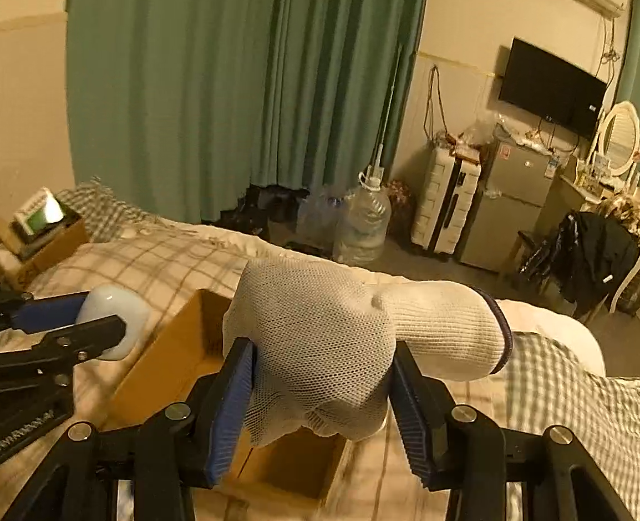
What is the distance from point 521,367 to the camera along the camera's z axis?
1.260ft

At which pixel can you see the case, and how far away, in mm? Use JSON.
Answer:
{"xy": [113, 311], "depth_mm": 165}

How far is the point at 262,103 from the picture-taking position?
6.964 feet

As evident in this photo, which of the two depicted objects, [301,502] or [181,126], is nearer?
[301,502]

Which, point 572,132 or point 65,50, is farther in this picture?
point 572,132

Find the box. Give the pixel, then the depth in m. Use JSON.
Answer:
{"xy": [166, 364], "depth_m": 0.350}

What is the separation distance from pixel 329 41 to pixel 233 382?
2.31 meters

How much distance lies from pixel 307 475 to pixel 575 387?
0.38 m

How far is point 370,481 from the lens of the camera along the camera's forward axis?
12.58 inches

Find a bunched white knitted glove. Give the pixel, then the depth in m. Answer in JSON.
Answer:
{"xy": [327, 347], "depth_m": 0.107}

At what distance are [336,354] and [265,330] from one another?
26mm

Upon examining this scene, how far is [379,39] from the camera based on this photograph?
71.90 inches

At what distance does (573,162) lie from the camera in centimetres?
168.0

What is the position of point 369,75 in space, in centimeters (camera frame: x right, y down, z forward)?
(31.8, -119.7, 198.0)

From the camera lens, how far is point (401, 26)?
5.776 ft

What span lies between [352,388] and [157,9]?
4.485ft

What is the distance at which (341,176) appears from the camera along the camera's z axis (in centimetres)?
232.2

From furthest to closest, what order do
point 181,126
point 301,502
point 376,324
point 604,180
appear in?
point 604,180 > point 181,126 > point 301,502 > point 376,324

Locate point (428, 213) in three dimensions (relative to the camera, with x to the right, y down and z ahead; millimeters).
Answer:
(616, -264, 1857)

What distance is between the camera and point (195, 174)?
159.9cm
